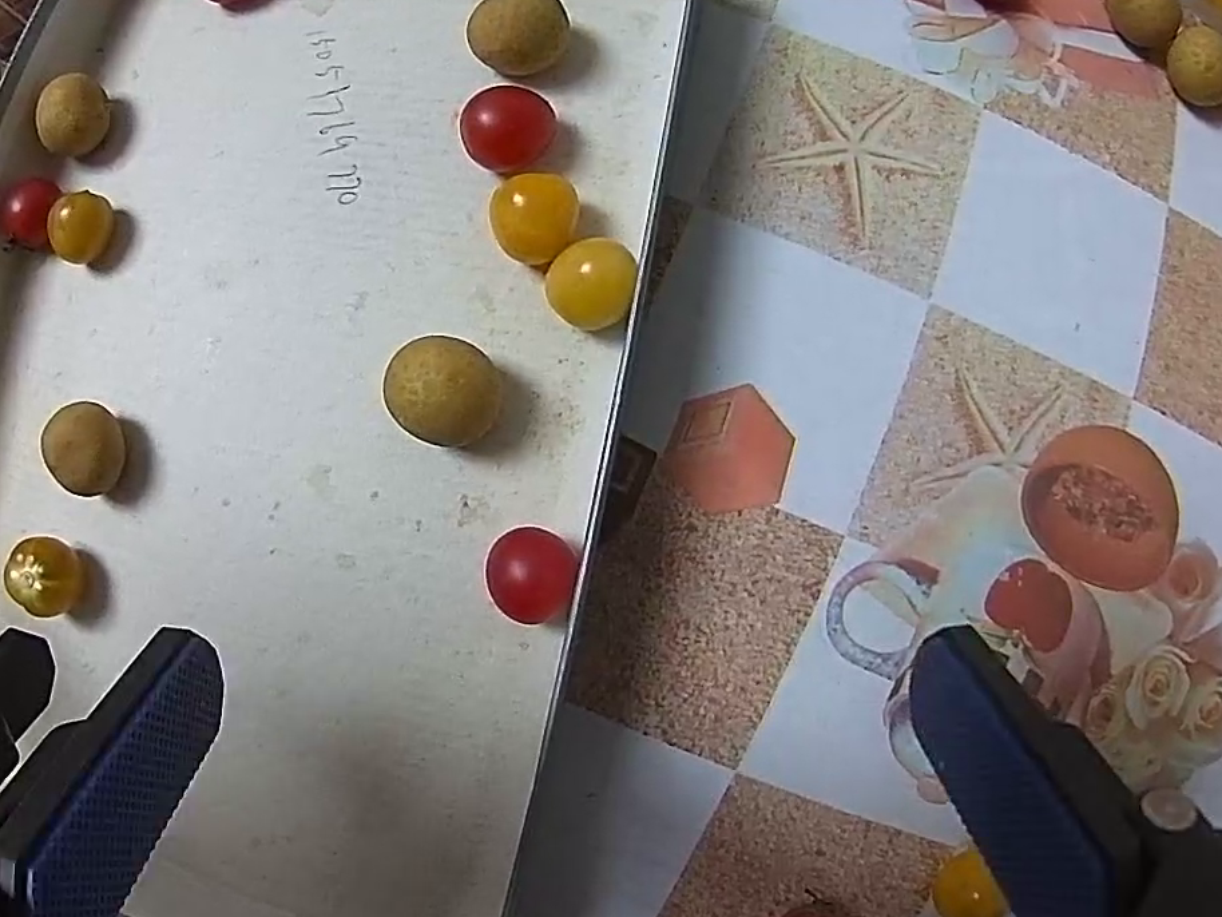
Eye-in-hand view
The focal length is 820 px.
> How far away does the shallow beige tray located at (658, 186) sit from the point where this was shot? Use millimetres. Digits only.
177
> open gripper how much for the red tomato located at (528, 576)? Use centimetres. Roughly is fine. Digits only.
2
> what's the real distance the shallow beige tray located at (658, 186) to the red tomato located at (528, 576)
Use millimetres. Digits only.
91
